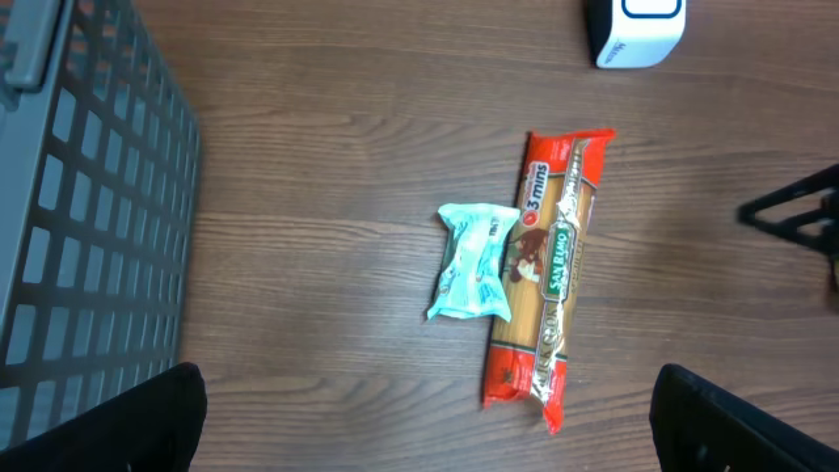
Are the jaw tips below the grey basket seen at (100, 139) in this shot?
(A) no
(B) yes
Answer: B
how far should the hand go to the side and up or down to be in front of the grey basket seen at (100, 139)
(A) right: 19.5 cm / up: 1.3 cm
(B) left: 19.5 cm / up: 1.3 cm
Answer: B
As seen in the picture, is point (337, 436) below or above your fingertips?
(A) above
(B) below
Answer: B
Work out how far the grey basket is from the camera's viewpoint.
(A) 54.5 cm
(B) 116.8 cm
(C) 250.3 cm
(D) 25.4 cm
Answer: D
